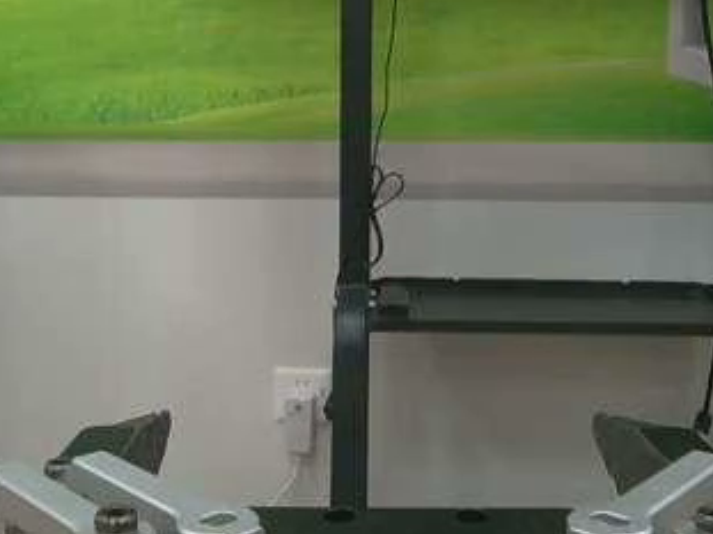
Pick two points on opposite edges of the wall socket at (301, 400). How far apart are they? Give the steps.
Real size ≈ 12.6 cm
Edge pixels: (301, 370), (301, 454)
Size in pixels = 454 − 370 = 84 px
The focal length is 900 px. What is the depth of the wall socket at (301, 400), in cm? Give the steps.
Distance = focal length × real size ÷ size in pixels = 900 × 12.6 ÷ 84 = 135.0 cm
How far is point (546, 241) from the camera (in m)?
1.307
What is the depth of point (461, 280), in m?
1.264
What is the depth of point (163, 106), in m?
1.335
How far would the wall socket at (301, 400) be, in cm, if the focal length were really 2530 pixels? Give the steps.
Distance = focal length × real size ÷ size in pixels = 2530 × 12.6 ÷ 84 = 379.5 cm
